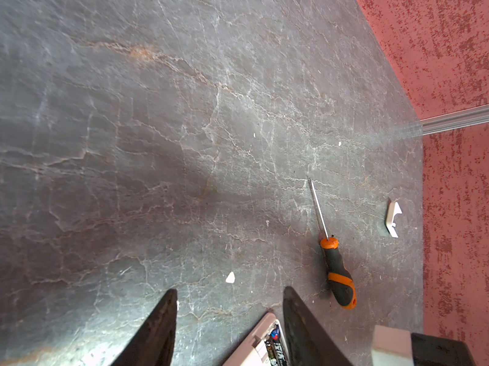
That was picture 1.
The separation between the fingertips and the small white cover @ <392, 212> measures 42 centimeters.
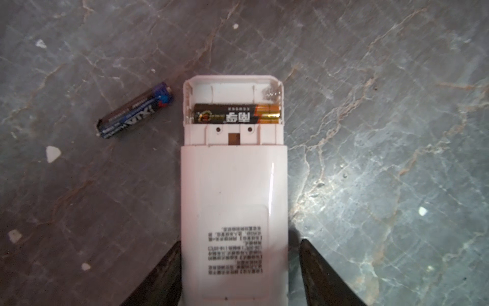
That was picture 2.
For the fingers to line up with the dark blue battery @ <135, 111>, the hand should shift 6 centimeters left.
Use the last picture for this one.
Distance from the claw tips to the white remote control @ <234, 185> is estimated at 4 centimeters.
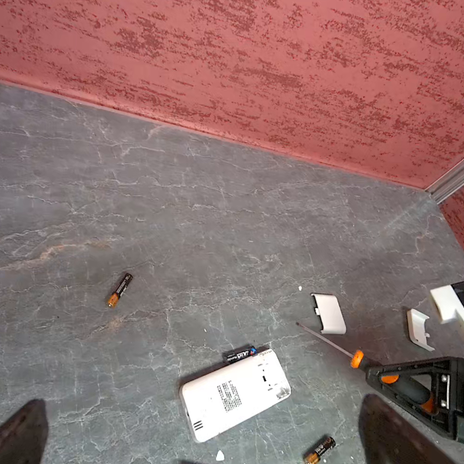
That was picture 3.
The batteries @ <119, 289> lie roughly 29 centimeters from the fingertips.
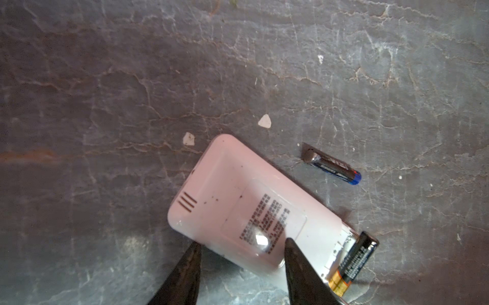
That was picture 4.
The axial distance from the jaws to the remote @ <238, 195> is 1 centimeter.
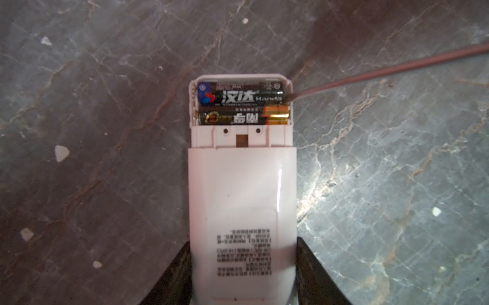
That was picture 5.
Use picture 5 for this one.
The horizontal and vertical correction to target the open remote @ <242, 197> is 0 centimeters right and 3 centimeters up.
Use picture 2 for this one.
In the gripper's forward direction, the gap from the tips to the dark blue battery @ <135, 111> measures 3 centimeters.
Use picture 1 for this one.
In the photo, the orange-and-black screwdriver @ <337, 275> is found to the right of the gripper.
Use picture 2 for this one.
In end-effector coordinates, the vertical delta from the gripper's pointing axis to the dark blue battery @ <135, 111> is 6 centimeters up.
